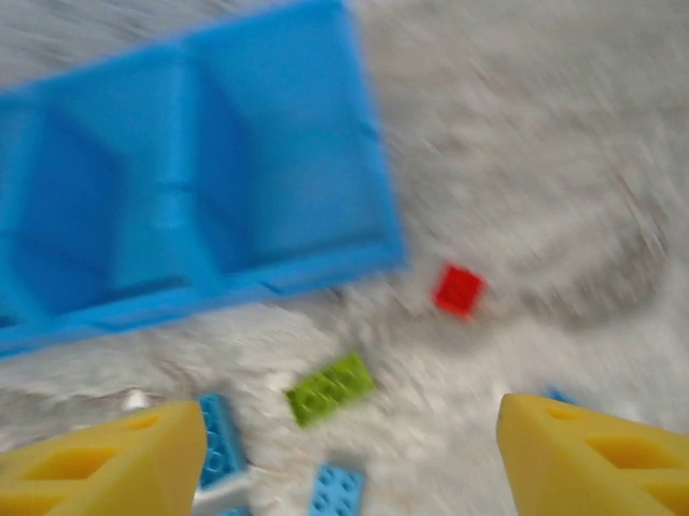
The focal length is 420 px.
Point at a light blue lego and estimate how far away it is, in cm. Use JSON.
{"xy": [338, 491], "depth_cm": 28.4}
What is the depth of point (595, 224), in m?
0.34
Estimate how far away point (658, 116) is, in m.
0.37
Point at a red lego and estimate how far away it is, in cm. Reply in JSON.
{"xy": [460, 289], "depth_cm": 32.0}
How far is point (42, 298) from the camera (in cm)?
33.7
